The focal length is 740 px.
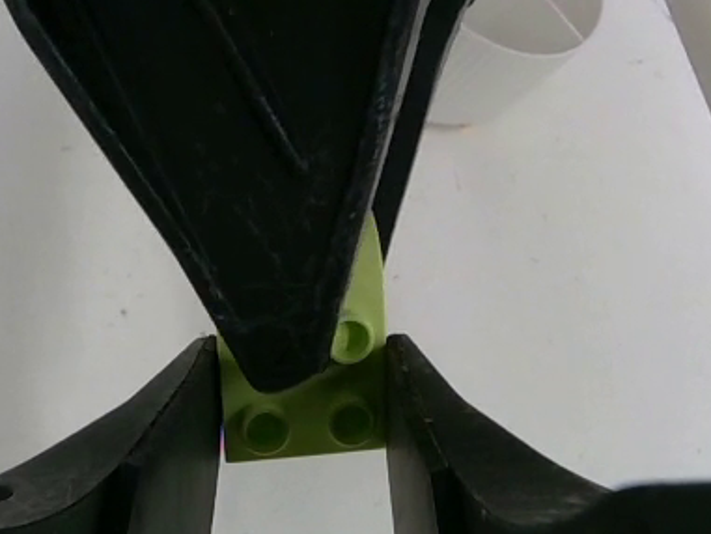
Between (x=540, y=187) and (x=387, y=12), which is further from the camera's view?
(x=540, y=187)

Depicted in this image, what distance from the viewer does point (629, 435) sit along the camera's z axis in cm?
44.3

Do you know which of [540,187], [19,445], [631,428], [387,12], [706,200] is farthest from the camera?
[706,200]

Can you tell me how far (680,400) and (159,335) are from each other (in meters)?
0.329

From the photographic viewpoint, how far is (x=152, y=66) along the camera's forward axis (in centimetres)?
10.2

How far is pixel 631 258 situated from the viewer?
49.8 centimetres

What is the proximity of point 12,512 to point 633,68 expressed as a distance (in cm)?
59.2

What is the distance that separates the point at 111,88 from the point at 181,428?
0.049 m

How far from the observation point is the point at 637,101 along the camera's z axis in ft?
1.842

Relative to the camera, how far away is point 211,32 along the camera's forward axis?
9.9cm

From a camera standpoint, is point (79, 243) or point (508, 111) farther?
point (508, 111)

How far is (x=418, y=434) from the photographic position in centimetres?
9.5

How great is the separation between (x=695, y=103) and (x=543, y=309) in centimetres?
26.8

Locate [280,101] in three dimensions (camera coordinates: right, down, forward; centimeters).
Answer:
(-1.0, -2.3, 10.3)

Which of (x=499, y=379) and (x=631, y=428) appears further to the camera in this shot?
(x=631, y=428)

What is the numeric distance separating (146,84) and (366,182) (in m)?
0.034

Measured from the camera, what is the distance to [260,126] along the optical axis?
0.344 ft

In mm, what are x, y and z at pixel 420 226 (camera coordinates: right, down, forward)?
(37, -23, 427)

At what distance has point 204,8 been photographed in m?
0.098

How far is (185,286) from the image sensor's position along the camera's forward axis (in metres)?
0.351

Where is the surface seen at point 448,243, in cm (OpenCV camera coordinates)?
(5.4, -1.4, 43.2)

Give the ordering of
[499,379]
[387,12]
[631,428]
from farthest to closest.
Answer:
[631,428], [499,379], [387,12]

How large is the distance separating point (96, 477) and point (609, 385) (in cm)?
41.5
